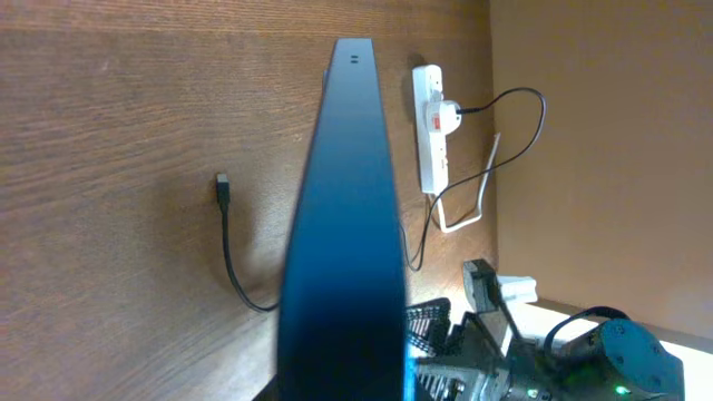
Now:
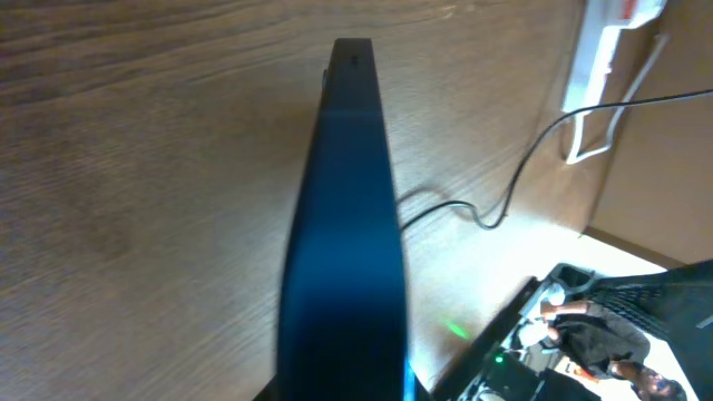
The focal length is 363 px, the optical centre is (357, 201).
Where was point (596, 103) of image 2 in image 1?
[446, 185]
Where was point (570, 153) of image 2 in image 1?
[441, 225]
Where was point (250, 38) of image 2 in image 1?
[164, 165]
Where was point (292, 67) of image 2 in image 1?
[192, 178]
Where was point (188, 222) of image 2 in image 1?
[125, 277]
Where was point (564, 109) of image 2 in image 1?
[423, 191]
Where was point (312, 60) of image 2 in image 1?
[206, 174]
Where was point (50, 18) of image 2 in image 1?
[53, 165]
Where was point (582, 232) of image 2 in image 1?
hidden
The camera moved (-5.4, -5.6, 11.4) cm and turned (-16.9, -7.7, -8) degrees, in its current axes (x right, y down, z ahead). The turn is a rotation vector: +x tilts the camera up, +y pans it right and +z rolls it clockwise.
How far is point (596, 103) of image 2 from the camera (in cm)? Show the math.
Match in image 1: (446, 185)
Lens distortion: small
Corrected for the turn = (446, 185) rotated by (16.9, 7.7, 8) degrees = (516, 88)
Shift in x = 516 - 596 = -80 px
Pixels from centre = 516 - 357 = 159 px
Depth = (focal length * move right - pixels from centre * move ahead) / shift = (363 * (-5.4) - 159 * 11.4) / (-80) = (-1960.2 - 1812.6) / (-80) = -3772.8 / (-80) = 47.2 cm
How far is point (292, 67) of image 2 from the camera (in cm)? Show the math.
Match in image 1: (192, 178)
Lens distortion: small
Corrected for the turn = (192, 178) rotated by (16.9, 7.7, 8) degrees = (251, 49)
Shift in x = 251 - 292 = -41 px
Pixels from centre = 251 - 357 = -106 px
Depth = (focal length * move right - pixels from centre * move ahead) / shift = (363 * (-5.4) - (-106) * 11.4) / (-41) = (-1960.2 - (-1208.4)) / (-41) = -751.8 / (-41) = 18.3 cm
